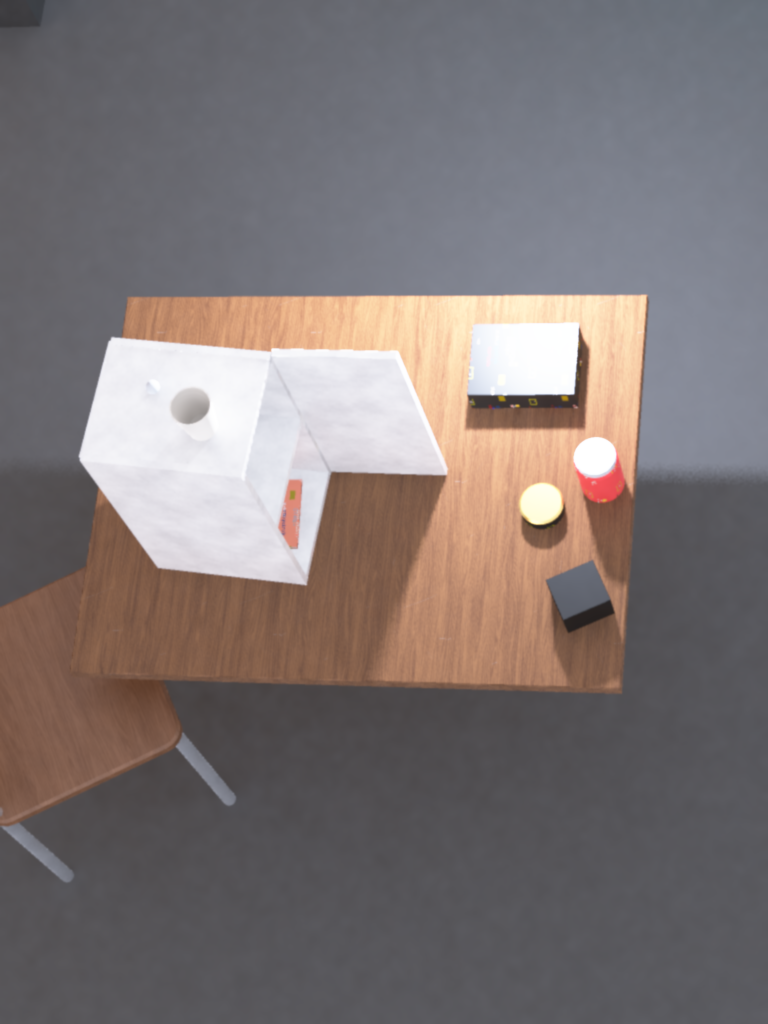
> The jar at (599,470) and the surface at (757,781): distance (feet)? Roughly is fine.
3
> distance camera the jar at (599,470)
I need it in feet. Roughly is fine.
16
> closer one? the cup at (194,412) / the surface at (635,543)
cup at (194,412)
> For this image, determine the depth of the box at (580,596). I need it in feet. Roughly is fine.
16
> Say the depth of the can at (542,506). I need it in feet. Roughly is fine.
16
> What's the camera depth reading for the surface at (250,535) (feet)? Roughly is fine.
16
